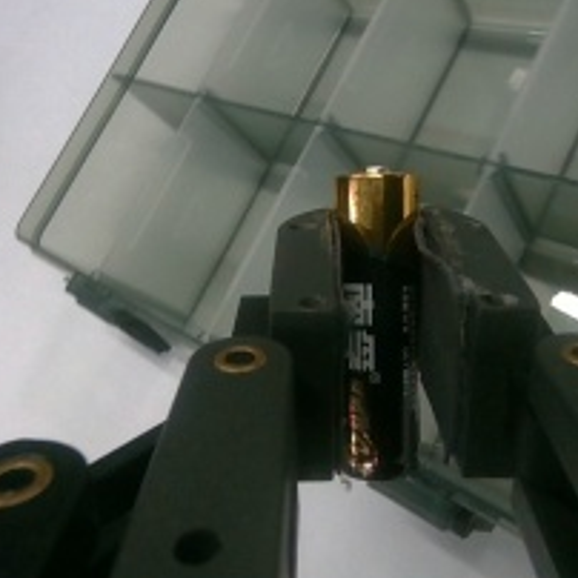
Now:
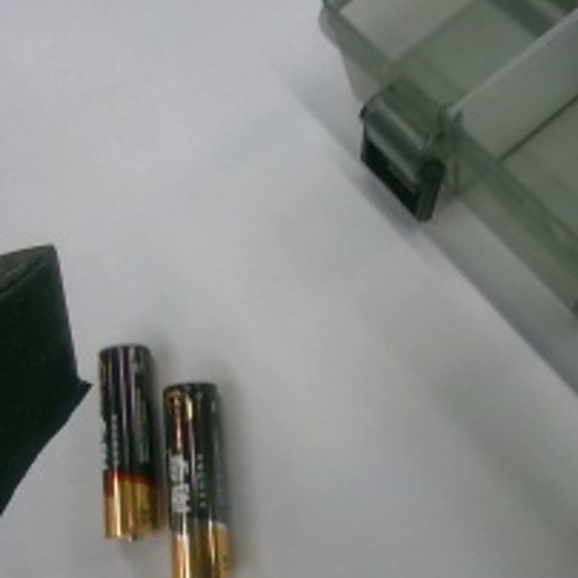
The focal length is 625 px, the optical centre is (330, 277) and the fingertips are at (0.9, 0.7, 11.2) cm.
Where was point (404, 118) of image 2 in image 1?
[86, 294]
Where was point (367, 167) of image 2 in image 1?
[117, 330]
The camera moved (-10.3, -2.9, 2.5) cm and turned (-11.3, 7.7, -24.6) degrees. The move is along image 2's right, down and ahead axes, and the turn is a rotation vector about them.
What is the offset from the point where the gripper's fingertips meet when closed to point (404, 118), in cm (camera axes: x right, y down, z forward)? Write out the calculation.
Match in image 1: (86, 294)
Lens distortion: small
With the camera's turn undone = (86, 294) rotated by (11.3, -7.7, 24.6) degrees = (20, 37)
Disparity in x = 20 - 404 = -384 px
Pixels from centre = 20 - 330 = -310 px
Depth = (focal length * move right - pixels from centre * move ahead) / disparity = (625 * (-10.3) - (-310) * 2.5) / (-384) = (-6437.5 - (-775)) / (-384) = -5662.5 / (-384) = 14.7 cm
Right of the camera = (x - centre x) * depth / focal length = (404 - 330) * 14.7 / 625 = 1.7 cm
Down from the camera = (y - centre y) * depth / focal length = (118 - 277) * 14.7 / 625 = -3.7 cm
Offset = (right, down, depth) - fingertips = (1.7, -3.7, 14.7) - (0.9, 0.7, 11.2) = (0.8, -4.4, 3.5) cm
Between the fingers? no
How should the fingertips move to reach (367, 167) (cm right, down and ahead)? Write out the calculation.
Match in image 1: (117, 330)
Lens distortion: small
With the camera's turn undone = (117, 330) rotated by (11.3, -7.7, 24.6) degrees = (40, 90)
Disparity in x = 40 - 367 = -327 px
Pixels from centre = 40 - 330 = -290 px
Depth = (focal length * move right - pixels from centre * move ahead) / disparity = (625 * (-10.3) - (-290) * 2.5) / (-327) = (-6437.5 - (-725)) / (-327) = -5712.5 / (-327) = 17.5 cm
Right of the camera = (x - centre x) * depth / focal length = (367 - 330) * 17.5 / 625 = 1.0 cm
Down from the camera = (y - centre y) * depth / focal length = (167 - 277) * 17.5 / 625 = -3.1 cm
Offset = (right, down, depth) - fingertips = (1.0, -3.1, 17.5) - (0.9, 0.7, 11.2) = (0.1, -3.8, 6.3) cm
Between the fingers? no
